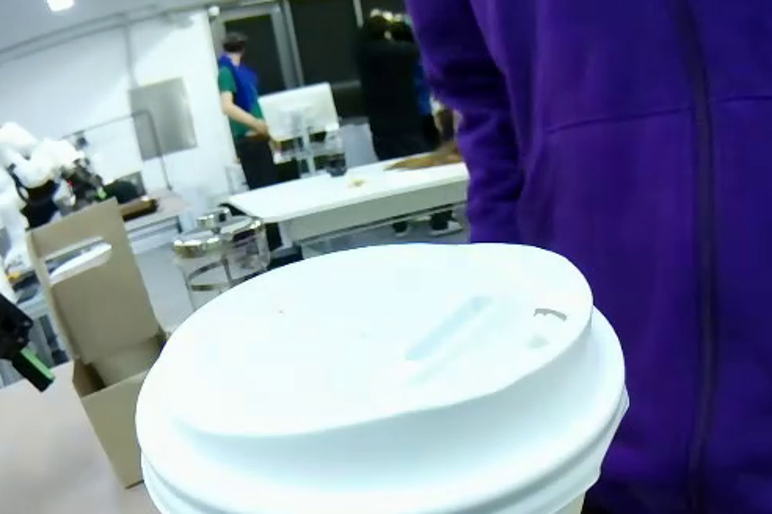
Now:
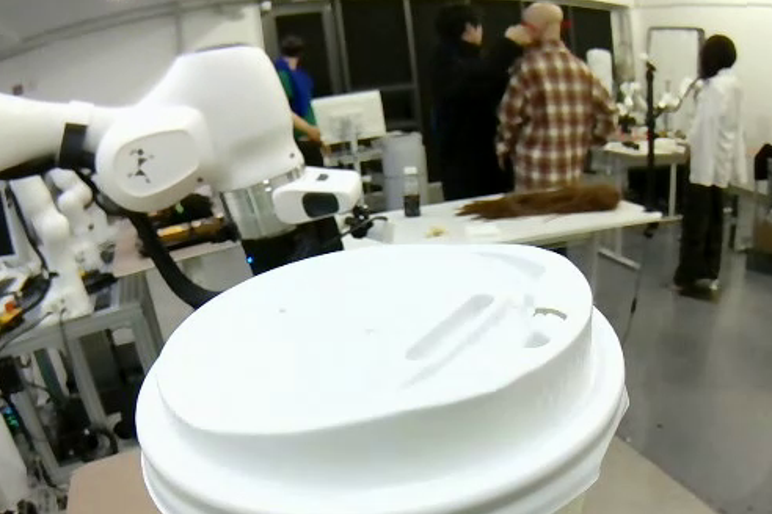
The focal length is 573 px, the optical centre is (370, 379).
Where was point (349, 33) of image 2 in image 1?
[299, 32]
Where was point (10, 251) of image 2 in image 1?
out of view
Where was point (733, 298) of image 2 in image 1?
hidden
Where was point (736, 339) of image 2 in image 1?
hidden
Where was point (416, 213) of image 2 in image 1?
[343, 173]
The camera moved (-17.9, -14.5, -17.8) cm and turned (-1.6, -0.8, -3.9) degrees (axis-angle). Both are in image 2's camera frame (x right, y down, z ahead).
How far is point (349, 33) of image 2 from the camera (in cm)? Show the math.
Match in image 1: (299, 32)
Lens distortion: too large to triangulate
Depth by eye ≈ 501.9 cm
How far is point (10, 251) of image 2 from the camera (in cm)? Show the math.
Match in image 1: out of view, so can't triangulate
Depth by eye ≈ 236.3 cm
